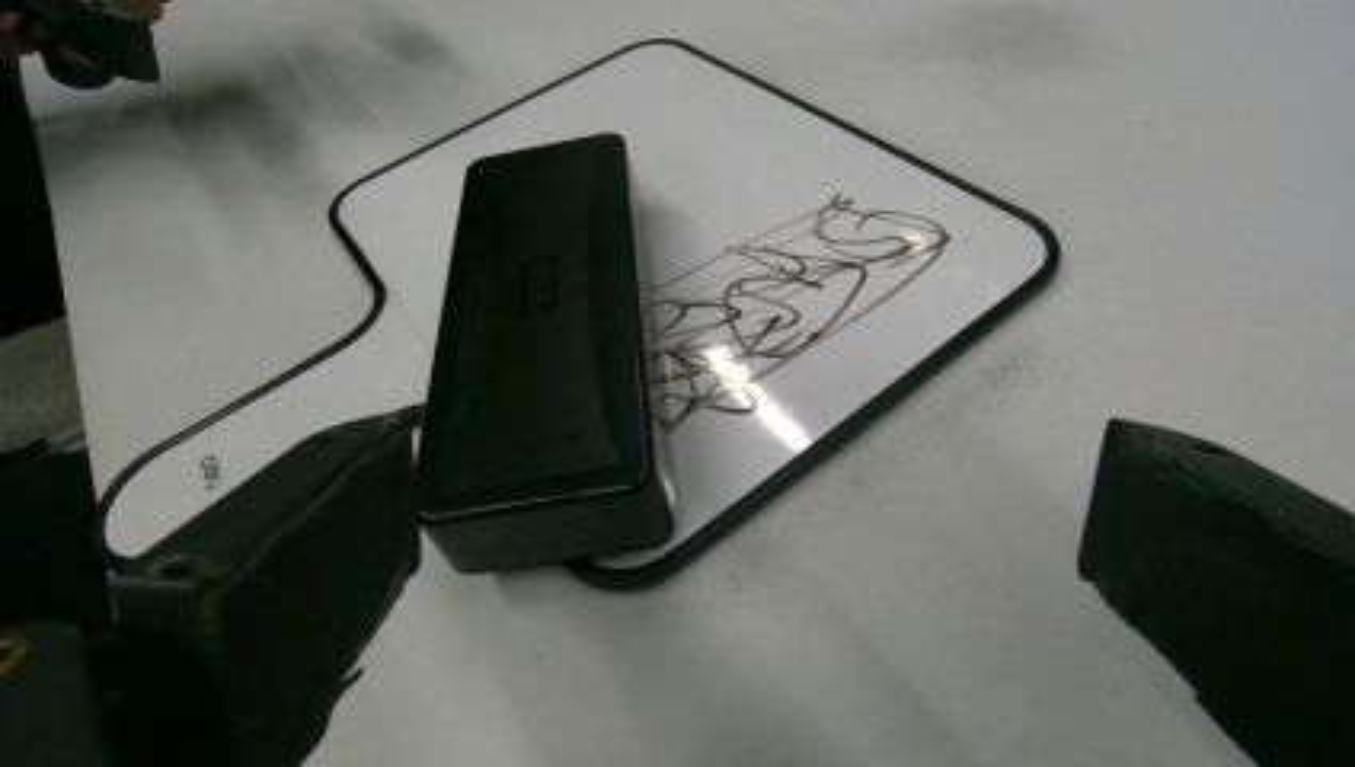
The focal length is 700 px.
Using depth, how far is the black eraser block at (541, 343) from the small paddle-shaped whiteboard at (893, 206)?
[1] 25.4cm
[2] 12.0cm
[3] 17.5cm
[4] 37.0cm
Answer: 2
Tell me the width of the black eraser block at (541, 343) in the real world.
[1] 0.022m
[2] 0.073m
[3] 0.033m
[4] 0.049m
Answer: 4
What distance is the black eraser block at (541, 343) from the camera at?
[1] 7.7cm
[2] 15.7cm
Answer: 2
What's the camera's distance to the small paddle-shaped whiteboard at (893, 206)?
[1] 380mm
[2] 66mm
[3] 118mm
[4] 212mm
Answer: 4
